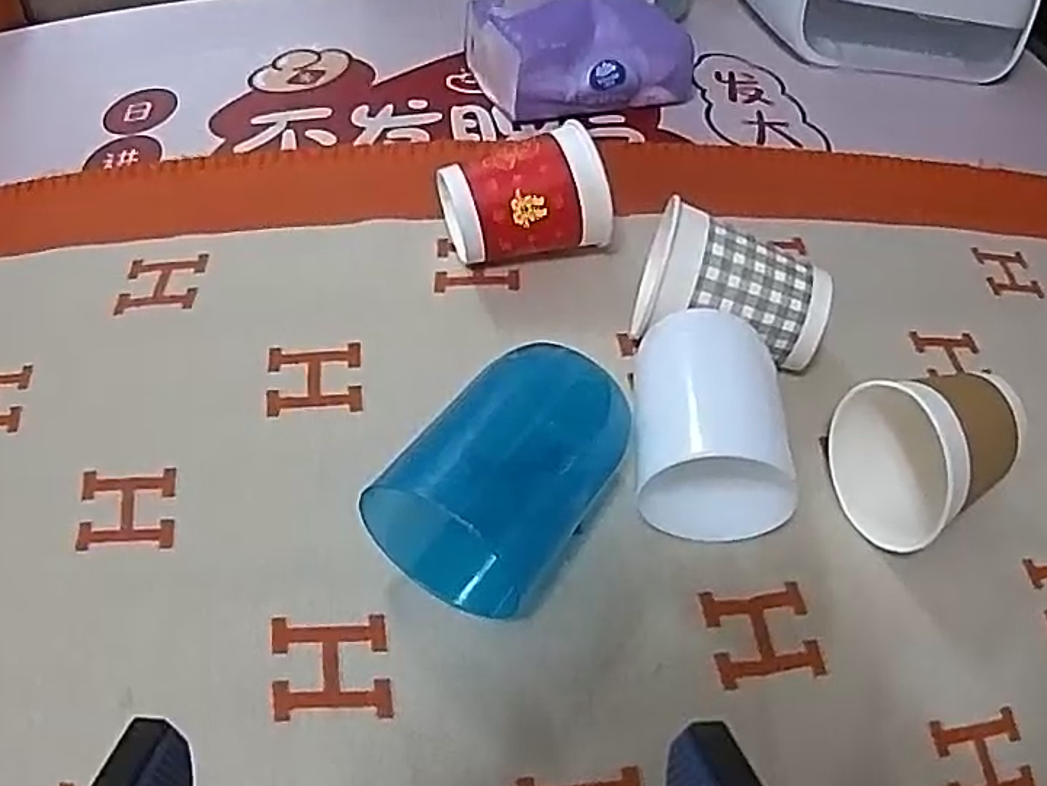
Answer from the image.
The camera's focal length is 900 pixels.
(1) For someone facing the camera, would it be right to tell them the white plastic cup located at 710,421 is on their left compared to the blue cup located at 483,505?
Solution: Yes
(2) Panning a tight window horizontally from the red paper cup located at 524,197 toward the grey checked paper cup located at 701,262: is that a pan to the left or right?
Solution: Right
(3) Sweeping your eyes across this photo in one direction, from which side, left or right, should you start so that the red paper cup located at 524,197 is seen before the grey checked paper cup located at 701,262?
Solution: Left
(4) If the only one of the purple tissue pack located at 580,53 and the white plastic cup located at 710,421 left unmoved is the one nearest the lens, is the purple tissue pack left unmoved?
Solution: No
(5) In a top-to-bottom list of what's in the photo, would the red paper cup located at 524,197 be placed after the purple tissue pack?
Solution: Yes
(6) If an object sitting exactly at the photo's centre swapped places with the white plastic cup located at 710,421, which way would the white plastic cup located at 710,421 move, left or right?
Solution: Left
